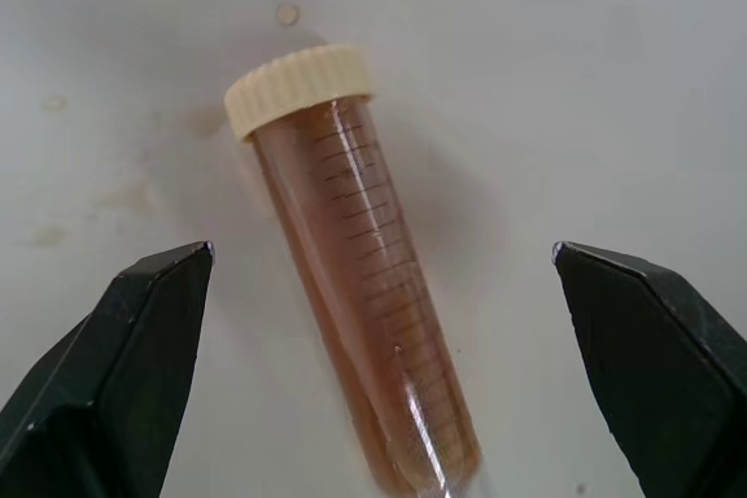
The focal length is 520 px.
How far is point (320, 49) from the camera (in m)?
0.122
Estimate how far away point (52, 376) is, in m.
0.062
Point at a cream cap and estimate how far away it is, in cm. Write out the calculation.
Position in the image: (306, 78)
Edges: (227, 110), (365, 63)
Apparent size = √((365 - 227)² + (110 - 63)²) = 146 px
Physical size ≈ 3.6 cm
Distance = focal length × physical size / apparent size = 520 × 3.6 / 146 = 12.8 cm
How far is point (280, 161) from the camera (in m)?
0.124
